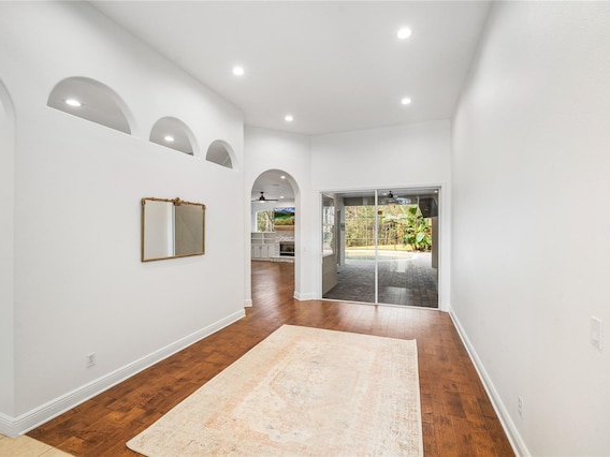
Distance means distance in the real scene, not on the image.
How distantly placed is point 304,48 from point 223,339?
3.51 meters

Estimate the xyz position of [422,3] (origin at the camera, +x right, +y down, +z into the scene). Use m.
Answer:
(0.98, -1.87, 2.44)

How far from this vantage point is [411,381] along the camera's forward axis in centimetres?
271

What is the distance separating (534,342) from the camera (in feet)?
5.41

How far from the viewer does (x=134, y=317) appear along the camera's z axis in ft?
9.36

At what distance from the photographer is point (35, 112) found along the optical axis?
2.10 metres

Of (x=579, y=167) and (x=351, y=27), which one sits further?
(x=351, y=27)

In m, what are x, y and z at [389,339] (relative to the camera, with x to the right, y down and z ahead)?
(1.07, 1.41, 3.72)

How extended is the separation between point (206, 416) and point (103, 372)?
112 centimetres

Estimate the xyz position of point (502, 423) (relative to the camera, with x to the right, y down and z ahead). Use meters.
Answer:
(1.42, 1.41, 2.12)

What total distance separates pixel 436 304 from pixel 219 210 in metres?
4.11

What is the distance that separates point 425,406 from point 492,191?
1.83m

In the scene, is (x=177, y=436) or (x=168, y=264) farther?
(x=168, y=264)

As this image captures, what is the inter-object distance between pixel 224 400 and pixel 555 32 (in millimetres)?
3144

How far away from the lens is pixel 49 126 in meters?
2.18

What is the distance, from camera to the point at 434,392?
8.36 feet

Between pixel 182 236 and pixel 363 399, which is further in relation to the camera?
pixel 182 236

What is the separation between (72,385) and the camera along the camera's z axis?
2.35m

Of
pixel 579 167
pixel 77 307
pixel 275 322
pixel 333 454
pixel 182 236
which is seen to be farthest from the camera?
pixel 275 322

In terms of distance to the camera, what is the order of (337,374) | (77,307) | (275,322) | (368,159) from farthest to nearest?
1. (368,159)
2. (275,322)
3. (337,374)
4. (77,307)

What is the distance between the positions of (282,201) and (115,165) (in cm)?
1121

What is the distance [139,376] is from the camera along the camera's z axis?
2825mm

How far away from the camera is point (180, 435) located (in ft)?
6.58
